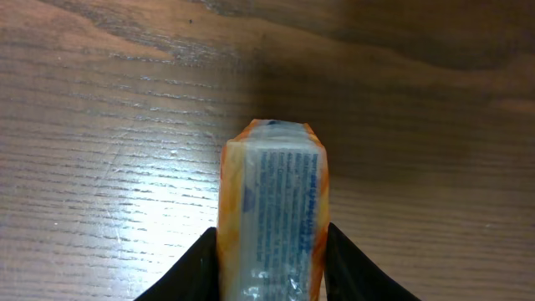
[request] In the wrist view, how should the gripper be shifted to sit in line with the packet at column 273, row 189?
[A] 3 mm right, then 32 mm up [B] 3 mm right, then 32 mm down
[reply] A
